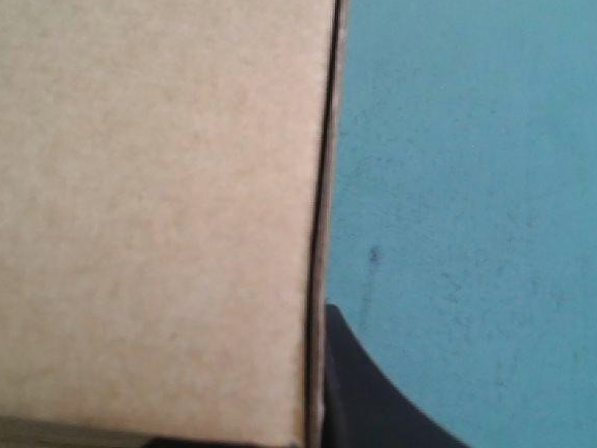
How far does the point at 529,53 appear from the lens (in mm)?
334

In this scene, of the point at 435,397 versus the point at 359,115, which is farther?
the point at 359,115

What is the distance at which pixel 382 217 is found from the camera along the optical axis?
288mm

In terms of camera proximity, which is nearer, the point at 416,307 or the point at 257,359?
the point at 257,359

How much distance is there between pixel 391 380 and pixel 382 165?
12.0 centimetres

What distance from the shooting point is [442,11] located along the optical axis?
13.41 inches

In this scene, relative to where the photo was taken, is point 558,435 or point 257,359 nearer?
point 257,359

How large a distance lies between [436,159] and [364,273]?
0.277 feet

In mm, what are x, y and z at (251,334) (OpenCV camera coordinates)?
(-7, 16, 74)

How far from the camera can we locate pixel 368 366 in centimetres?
9.3

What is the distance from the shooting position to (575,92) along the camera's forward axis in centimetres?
32.5

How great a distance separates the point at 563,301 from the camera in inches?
10.95

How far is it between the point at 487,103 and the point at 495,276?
0.111 m

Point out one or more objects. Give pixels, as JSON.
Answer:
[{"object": "box wall", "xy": [137, 213]}]

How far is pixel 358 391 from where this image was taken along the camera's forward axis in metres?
0.083

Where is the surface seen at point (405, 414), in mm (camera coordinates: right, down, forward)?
(16, 28, 77)

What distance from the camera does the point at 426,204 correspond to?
0.292 m

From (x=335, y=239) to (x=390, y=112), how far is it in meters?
0.090
